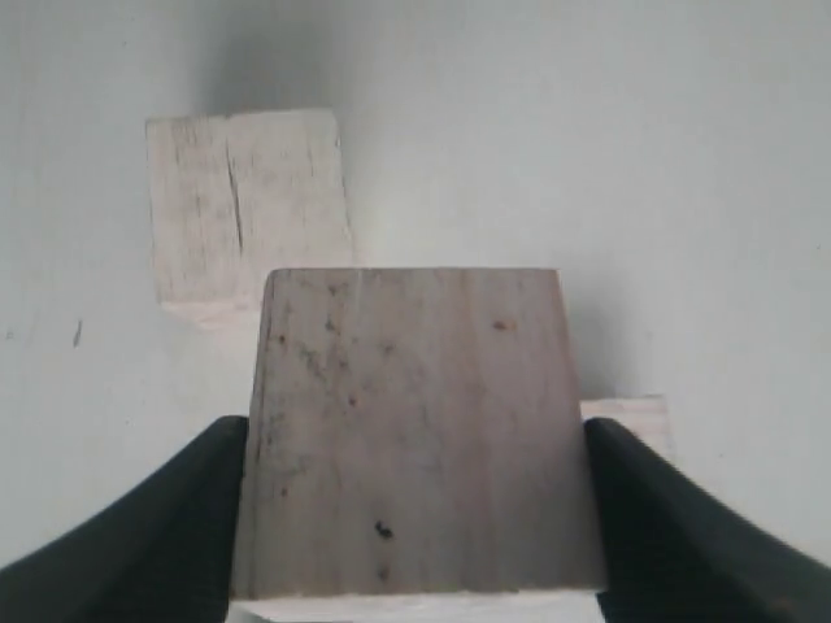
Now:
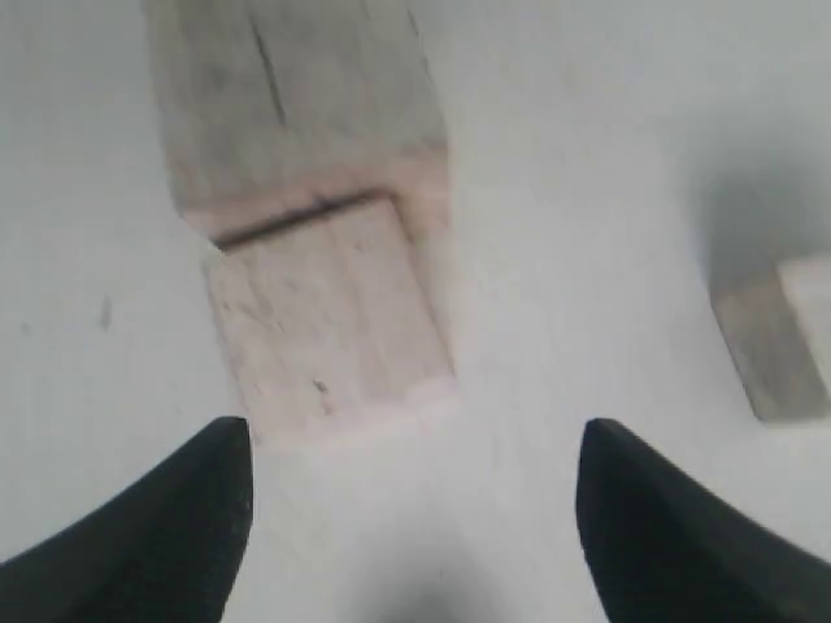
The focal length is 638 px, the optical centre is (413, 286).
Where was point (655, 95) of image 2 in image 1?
[519, 227]
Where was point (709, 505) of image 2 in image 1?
on the gripper
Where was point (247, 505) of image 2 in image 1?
on the gripper
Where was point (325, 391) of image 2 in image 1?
hidden
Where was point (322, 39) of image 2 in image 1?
[276, 179]
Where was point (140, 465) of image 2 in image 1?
[83, 446]
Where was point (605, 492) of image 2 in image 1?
on the gripper
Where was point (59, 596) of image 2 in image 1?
on the gripper
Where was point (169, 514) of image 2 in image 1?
on the gripper
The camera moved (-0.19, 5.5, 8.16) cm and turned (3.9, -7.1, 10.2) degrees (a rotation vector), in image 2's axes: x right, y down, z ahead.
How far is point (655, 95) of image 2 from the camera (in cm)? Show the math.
Match in image 1: (519, 227)
Lens distortion: small
Corrected for the turn = (519, 227) rotated by (-3.9, 7.1, -10.2) degrees = (593, 244)
Parallax in y = 244 − 95 = 149 px
Pixels from centre = 244 − 286 = -42 px
Depth = (focal length × move down − pixels from centre × move ahead) ÷ parallax = (638 × 5.5 − (-42) × 8.16) ÷ 149 = (3509 − (-342.72)) ÷ 149 = 3851.72 ÷ 149 = 25.9 cm
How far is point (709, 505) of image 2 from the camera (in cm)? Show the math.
Match in image 1: it moves with the camera, so can't triangulate
Depth ≈ 8.7 cm
